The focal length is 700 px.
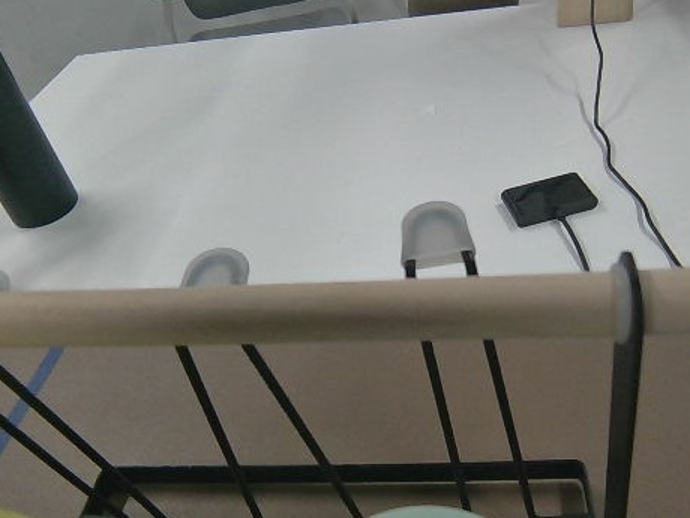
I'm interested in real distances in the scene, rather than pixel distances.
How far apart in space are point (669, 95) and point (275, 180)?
42.9 centimetres

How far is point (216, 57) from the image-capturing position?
3.392ft

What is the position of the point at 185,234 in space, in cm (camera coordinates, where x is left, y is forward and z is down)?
(15.5, 69.5, -2.3)

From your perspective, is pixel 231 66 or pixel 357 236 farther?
pixel 231 66

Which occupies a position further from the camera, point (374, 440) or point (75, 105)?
point (75, 105)

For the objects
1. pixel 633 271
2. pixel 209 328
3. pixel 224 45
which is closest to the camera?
pixel 633 271

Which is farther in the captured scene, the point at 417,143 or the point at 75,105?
the point at 75,105

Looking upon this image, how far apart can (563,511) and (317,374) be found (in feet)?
0.49

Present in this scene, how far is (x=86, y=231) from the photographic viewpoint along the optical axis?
73.2cm

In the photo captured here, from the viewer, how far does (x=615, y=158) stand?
65.7 cm

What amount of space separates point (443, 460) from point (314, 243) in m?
0.35

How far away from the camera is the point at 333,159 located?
2.465 feet

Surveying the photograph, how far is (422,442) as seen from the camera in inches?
13.10

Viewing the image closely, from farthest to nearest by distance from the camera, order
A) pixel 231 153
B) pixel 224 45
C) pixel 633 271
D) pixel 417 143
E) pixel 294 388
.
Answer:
pixel 224 45 > pixel 231 153 > pixel 417 143 > pixel 294 388 > pixel 633 271

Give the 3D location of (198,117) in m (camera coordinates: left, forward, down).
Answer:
(0.181, 0.892, -0.175)

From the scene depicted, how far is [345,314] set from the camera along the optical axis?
0.15 meters

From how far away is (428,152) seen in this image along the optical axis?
2.393 feet

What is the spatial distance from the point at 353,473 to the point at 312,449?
9.3cm

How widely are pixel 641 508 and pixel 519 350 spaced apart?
0.10 m

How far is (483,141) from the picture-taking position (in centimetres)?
72.4

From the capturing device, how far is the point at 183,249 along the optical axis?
0.68 metres

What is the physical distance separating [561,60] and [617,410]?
0.75 m

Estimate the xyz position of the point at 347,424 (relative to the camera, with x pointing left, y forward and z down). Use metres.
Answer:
(-0.001, 0.351, 0.084)
